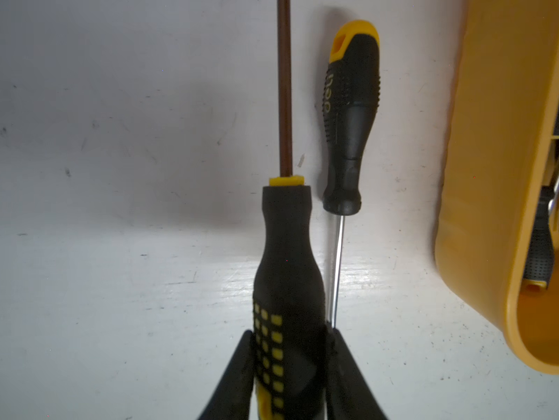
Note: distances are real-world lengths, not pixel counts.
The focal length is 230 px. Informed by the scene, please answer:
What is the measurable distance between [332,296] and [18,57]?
21.3 cm

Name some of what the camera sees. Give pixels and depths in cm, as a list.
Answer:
- loose screwdriver (351, 109): 11.9 cm

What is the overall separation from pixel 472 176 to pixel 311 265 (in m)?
0.121

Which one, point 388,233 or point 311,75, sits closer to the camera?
point 311,75

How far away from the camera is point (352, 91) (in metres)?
0.117

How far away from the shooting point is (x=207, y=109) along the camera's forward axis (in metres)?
0.135

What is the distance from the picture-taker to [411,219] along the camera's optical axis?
0.164m

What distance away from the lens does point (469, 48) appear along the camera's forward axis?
134 mm

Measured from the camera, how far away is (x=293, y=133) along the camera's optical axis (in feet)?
0.470

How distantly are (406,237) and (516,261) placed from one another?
6.3 cm

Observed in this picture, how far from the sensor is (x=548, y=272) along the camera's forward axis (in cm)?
15.7

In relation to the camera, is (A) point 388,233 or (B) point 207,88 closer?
(B) point 207,88

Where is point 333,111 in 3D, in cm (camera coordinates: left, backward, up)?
(-2.9, -12.3, 4.9)

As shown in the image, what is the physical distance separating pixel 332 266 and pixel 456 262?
0.251 feet

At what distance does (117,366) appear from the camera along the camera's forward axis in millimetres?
160

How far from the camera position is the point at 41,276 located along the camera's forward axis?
143 millimetres

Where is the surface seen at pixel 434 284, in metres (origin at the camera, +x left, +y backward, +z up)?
(-0.120, -0.178, -0.053)

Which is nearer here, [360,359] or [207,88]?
[207,88]
